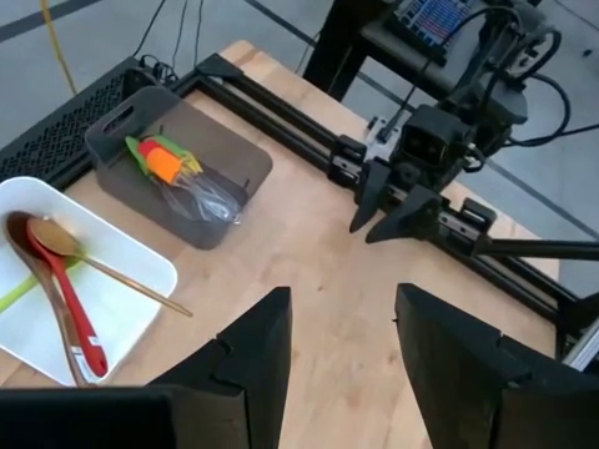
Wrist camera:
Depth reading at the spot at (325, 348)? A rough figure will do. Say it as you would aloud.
Fifty centimetres

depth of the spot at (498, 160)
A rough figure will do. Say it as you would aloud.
Two hundred thirty-nine centimetres

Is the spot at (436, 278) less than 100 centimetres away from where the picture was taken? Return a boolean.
True

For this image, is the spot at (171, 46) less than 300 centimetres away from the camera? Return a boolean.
True

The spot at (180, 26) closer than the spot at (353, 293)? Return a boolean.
False

